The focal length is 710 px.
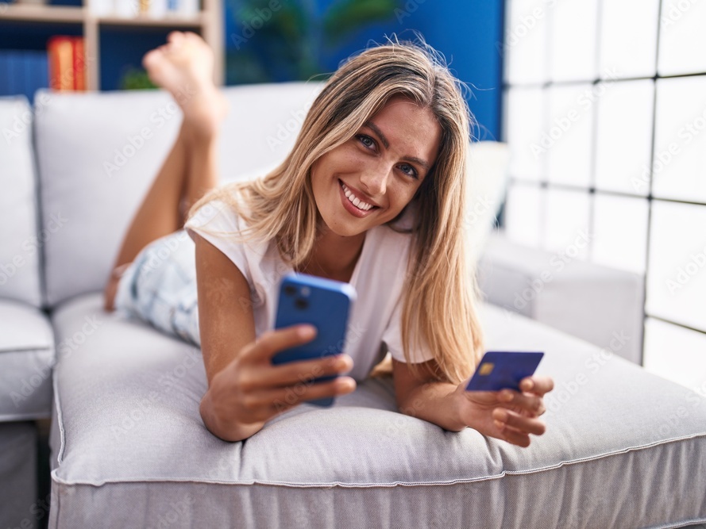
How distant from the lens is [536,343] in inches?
60.1

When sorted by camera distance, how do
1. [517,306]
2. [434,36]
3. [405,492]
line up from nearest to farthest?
1. [405,492]
2. [517,306]
3. [434,36]

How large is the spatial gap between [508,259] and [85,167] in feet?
3.93

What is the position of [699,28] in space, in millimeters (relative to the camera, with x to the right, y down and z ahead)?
(947, -647, 1940)

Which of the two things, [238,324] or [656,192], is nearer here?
[238,324]

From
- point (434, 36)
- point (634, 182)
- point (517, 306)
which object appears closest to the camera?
point (517, 306)

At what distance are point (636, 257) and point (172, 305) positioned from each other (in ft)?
4.79

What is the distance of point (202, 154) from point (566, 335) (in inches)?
39.7

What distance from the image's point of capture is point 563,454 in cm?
114

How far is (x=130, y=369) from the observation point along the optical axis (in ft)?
4.36

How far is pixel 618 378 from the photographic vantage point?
134 cm

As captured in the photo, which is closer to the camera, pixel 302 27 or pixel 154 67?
pixel 154 67

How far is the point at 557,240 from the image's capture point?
2.69m

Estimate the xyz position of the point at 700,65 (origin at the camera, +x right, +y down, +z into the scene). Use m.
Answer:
(0.95, -0.54, 1.94)

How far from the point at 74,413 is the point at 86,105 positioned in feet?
3.78

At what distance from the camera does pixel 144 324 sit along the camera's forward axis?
1.72m

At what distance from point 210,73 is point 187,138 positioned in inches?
8.7

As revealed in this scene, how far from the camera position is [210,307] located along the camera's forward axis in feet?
3.83

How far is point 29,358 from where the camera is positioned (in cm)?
149

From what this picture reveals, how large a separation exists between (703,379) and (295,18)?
2.47 meters

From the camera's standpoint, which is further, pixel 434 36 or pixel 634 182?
pixel 434 36

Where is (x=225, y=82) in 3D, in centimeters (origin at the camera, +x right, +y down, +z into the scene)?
(-63, -91, 355)

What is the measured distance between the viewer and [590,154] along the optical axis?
246 cm
